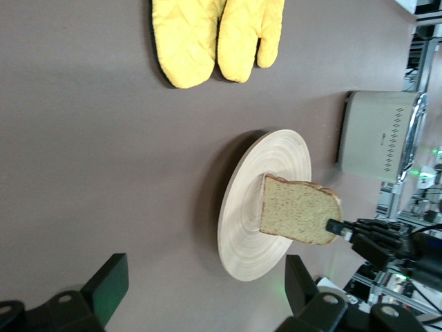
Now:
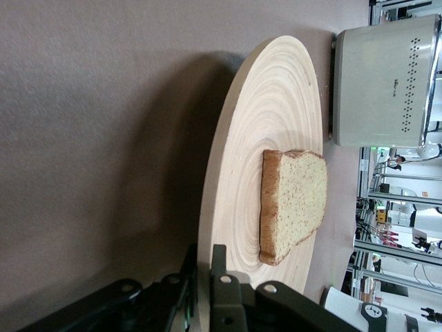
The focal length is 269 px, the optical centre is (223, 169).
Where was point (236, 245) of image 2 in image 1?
[244, 217]
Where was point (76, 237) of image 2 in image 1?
[189, 198]
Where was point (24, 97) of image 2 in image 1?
[186, 158]
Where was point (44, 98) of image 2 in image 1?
[189, 158]
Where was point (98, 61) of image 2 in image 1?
[204, 145]
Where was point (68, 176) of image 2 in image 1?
[191, 180]
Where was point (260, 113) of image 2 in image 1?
[265, 158]
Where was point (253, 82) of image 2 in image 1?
[261, 148]
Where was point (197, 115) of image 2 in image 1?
[235, 159]
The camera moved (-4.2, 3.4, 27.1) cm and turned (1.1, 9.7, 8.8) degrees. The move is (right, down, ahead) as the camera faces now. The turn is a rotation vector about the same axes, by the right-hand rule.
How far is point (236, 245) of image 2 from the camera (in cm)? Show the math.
Match in image 1: (244, 217)
Lens distortion: small
With the camera's turn undone = (244, 217) rotated by (-1.1, -9.7, -8.8) degrees = (206, 222)
Parallax in x = 206 − 236 = -30 px
Pixels from centre = 206 − 223 = -17 px
Depth = (focal length × move right − pixels from centre × move ahead) / parallax = (269 × (-4.2) − (-17) × 27.1) / (-30) = (-1129.8 − (-460.7)) / (-30) = -669.1 / (-30) = 22.3 cm
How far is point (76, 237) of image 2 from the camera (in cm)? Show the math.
Match in image 1: (189, 198)
Lens distortion: small
With the camera's turn undone = (189, 198) rotated by (-1.1, -9.7, -8.8) degrees = (147, 213)
Parallax in x = 147 − 76 = 71 px
Pixels from centre = 147 − 223 = -76 px
Depth = (focal length × move right − pixels from centre × move ahead) / parallax = (269 × (-4.2) − (-76) × 27.1) / 71 = (-1129.8 − (-2059.6)) / 71 = 929.8 / 71 = 13.1 cm
